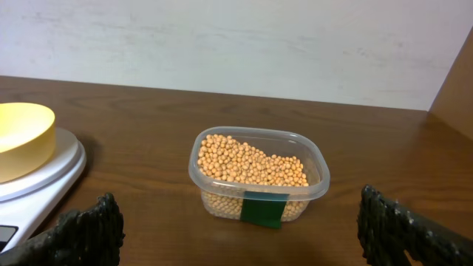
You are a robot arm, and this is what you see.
Question: So in this frame, is the gripper off to the right or the left of the pale yellow bowl near column 26, row 118?
Answer: Right

Question: To be horizontally centred in the wrist-camera photo, does the white scale near column 32, row 193 need to move right or left?
Answer: Right

Question: To get the white scale near column 32, row 193 to the pale yellow bowl near column 26, row 118, which way does it have to go in the frame: down or up?
Answer: Up

Question: Moving 30 centimeters along the pointing direction, do the gripper's fingertips undershoot the white scale near column 32, row 193?
Answer: No

